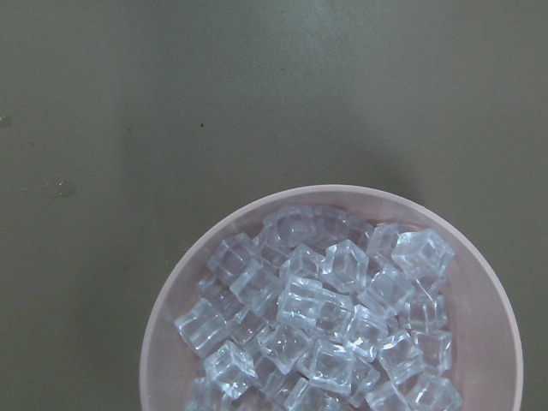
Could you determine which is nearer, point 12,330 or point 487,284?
point 487,284

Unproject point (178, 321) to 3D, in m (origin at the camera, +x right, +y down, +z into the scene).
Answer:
(-0.057, 0.069, 0.233)

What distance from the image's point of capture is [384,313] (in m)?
0.243

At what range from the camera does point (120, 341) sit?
301 mm

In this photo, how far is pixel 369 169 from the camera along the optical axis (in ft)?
0.992

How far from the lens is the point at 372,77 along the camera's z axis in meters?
0.301

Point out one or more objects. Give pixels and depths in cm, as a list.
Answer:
- pink bowl (163,325): 21.8 cm
- ice (325,318): 23.9 cm

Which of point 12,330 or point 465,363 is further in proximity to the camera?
point 12,330

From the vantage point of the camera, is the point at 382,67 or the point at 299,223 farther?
the point at 382,67

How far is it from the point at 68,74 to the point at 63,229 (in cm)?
11.7

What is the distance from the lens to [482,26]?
0.987 feet

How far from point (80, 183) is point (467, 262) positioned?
26.9 centimetres

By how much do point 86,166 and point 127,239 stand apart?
63 mm

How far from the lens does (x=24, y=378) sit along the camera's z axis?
300 mm

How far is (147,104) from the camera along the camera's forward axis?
29.9cm

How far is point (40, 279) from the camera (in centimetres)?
29.9

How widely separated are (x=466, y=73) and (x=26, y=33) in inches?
13.14

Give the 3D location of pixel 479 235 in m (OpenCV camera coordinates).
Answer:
(0.158, 0.024, 0.305)
